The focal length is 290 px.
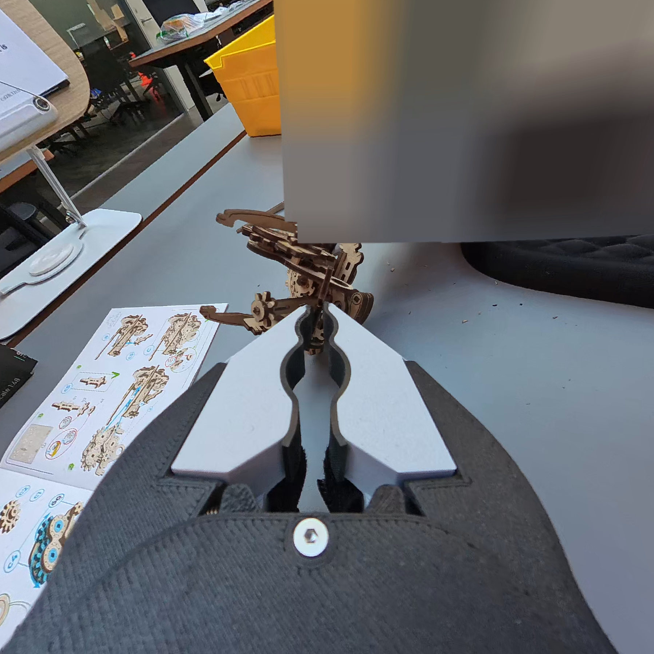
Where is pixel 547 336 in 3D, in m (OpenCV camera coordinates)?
(0.123, 0.005, 0.167)

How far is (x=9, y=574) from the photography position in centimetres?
15.7

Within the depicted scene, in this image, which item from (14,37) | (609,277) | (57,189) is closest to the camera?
(609,277)

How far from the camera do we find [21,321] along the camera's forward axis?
323 millimetres

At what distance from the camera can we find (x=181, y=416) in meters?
0.076

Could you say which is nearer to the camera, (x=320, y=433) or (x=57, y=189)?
(x=320, y=433)

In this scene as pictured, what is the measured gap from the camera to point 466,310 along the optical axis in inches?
7.47

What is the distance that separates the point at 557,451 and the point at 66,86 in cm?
52.0

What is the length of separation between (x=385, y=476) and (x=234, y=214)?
132 millimetres

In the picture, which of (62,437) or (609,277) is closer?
(609,277)

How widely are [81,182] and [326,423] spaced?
187.51 inches

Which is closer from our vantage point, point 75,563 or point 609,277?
point 75,563

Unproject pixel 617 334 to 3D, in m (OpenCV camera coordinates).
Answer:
(0.152, 0.004, 0.158)

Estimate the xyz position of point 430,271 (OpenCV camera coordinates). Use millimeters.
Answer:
(75, -40, 217)

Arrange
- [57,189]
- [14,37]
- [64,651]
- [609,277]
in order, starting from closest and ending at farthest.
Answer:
[64,651] → [609,277] → [14,37] → [57,189]

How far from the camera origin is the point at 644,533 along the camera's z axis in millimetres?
112

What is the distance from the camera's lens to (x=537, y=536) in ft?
0.176

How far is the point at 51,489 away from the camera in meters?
0.187

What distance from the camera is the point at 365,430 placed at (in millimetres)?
73

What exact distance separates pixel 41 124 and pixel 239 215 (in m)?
0.318

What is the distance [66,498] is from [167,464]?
0.619 feet

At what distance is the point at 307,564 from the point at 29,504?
24.3 centimetres

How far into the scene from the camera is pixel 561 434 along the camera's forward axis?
13.8cm
